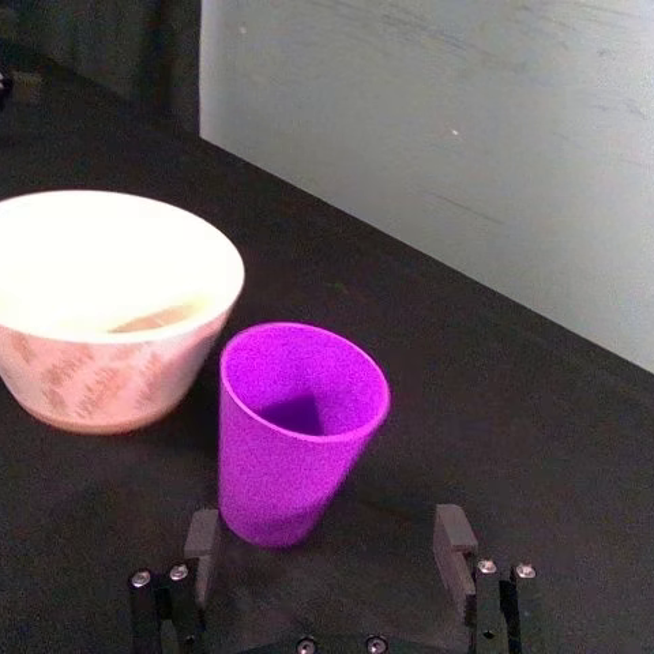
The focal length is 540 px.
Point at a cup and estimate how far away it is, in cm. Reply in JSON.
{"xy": [301, 394], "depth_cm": 24.2}
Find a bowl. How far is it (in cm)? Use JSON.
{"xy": [96, 296], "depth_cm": 31.7}
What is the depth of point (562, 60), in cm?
61.9
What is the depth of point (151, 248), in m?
0.312
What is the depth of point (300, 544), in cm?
24.2
